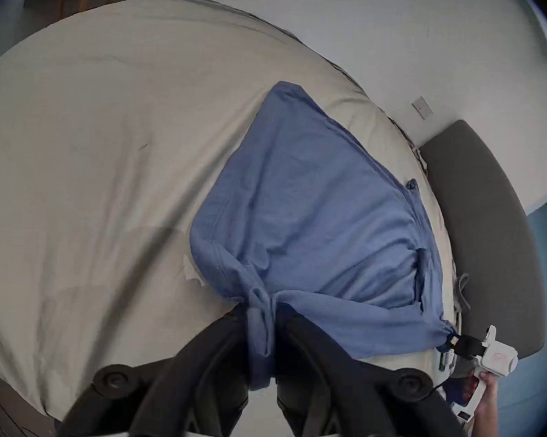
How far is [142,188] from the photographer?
0.466 ft

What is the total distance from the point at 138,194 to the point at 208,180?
0.231 feet

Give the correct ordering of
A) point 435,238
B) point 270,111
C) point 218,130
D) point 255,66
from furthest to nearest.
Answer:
point 435,238
point 255,66
point 270,111
point 218,130

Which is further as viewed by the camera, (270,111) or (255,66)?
(255,66)

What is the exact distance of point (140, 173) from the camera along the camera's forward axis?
0.145 m

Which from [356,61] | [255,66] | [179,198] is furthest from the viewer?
[356,61]

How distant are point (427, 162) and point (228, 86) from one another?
57.28 inches

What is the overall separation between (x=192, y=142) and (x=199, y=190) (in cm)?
5.8

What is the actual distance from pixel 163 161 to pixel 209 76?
0.197 metres

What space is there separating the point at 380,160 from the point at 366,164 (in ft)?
0.533

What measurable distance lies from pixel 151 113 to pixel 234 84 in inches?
6.40

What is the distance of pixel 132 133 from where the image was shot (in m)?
0.152

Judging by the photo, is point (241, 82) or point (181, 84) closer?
point (181, 84)

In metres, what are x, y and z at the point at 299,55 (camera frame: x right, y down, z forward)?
(0.113, -0.666, 0.609)

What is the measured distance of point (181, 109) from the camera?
0.196 metres

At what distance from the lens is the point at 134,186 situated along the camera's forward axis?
0.138 metres

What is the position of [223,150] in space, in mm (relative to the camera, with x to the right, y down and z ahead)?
(-55, -76, 204)

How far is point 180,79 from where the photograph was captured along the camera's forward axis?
0.216 metres

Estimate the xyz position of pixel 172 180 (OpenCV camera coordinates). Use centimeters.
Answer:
(-9.1, -3.5, 15.9)

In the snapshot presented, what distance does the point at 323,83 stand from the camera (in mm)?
540

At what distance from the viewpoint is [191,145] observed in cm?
18.3

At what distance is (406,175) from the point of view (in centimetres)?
62.4

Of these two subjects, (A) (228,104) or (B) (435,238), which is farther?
(B) (435,238)
